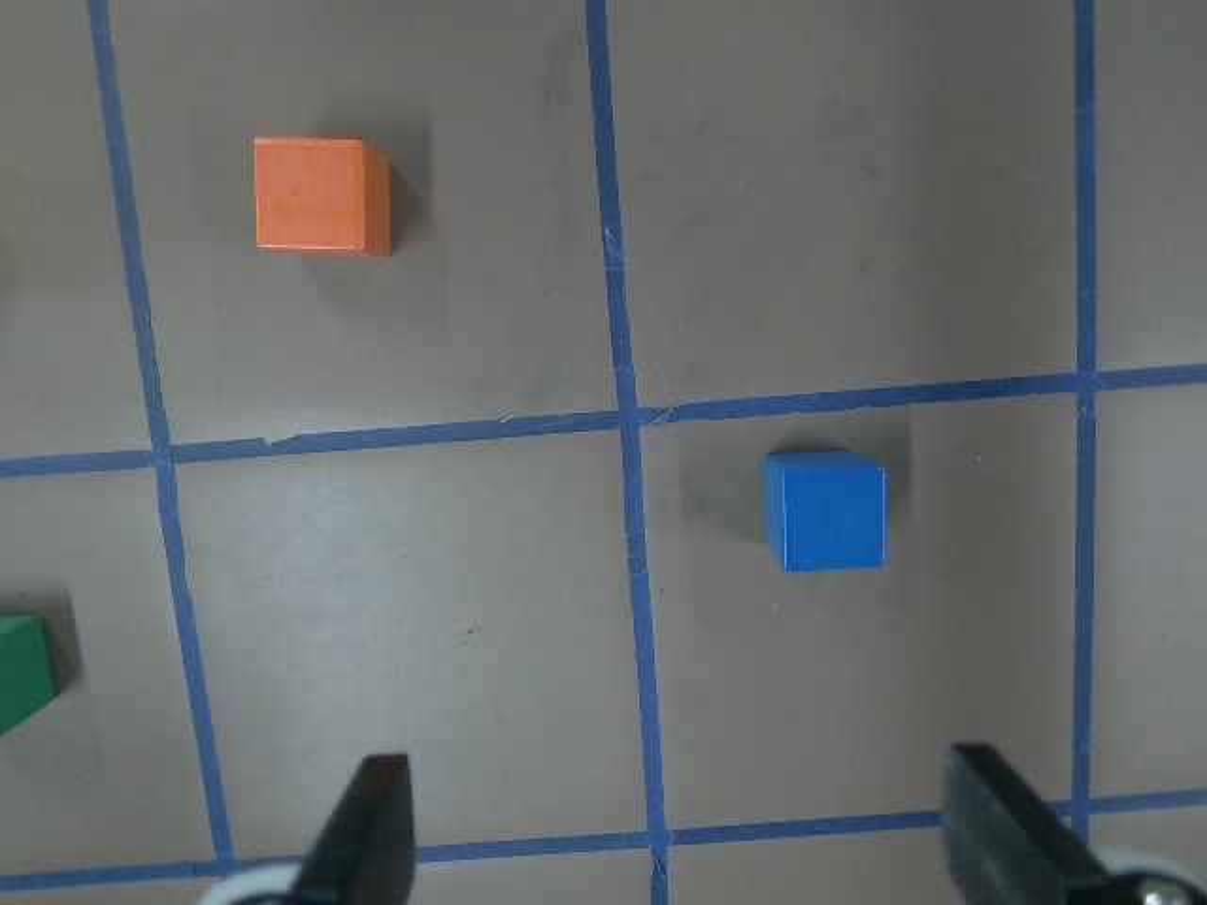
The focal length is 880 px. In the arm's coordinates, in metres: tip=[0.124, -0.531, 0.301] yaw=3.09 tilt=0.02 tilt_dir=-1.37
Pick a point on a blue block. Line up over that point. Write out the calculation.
Blue block: at (826, 498)
Going straight down, the gripper lands at: (635, 509)
Error right in the image ≈ 0.089 m
Error up in the image ≈ 0.011 m
Image right, in the arm's axes = (cos(yaw), sin(yaw)) = (cos(3.09), sin(3.09)) = (-0.999, 0.052)
Image up, in the arm's axes = (-sin(yaw), cos(yaw)) = (-0.052, -0.999)
Move = error right × image right + error up × image up = 0.089 × (-0.999, 0.052) + 0.011 × (-0.052, -0.999) = (-0.089, -0.006) m
New position = tip + move = (0.124, -0.531) + (-0.089, -0.006) = (0.035, -0.537) m
Length of the move = √((-0.089)² + (-0.006)²) = 0.089 m
Lined up before the move (within 0.02 m)? 0.089 ≥ 0.02, so no
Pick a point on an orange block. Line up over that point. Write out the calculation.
Orange block: at (321, 187)
Going straight down, the gripper lands at: (635, 509)
Error right in the image ≈ -0.138 m
Error up in the image ≈ 0.158 m
Image right, in the arm's axes = (cos(yaw), sin(yaw)) = (cos(3.09), sin(3.09)) = (-0.999, 0.052)
Image up, in the arm's axes = (-sin(yaw), cos(yaw)) = (-0.052, -0.999)
Move = error right × image right + error up × image up = -0.138 × (-0.999, 0.052) + 0.158 × (-0.052, -0.999) = (0.130, -0.165) m
New position = tip + move = (0.124, -0.531) + (0.130, -0.165) = (0.254, -0.696) m
Length of the move = √(0.130² + (-0.165)²) = 0.210 m
Lined up before the move (within 0.02 m)? 0.210 ≥ 0.02, so no
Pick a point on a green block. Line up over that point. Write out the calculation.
Green block: at (27, 687)
Going straight down, the gripper lands at: (635, 509)
Error right in the image ≈ -0.324 m
Error up in the image ≈ -0.086 m
Image right, in the arm's axes = (cos(yaw), sin(yaw)) = (cos(3.09), sin(3.09)) = (-0.999, 0.052)
Image up, in the arm's axes = (-sin(yaw), cos(yaw)) = (-0.052, -0.999)
Move = error right × image right + error up × image up = -0.324 × (-0.999, 0.052) + (-0.086) × (-0.052, -0.999) = (0.328, 0.069) m
New position = tip + move = (0.124, -0.531) + (0.328, 0.069) = (0.452, -0.462) m
Length of the move = √(0.328² + 0.069²) = 0.335 m
Lined up before the move (within 0.02 m)? 0.335 ≥ 0.02, so no
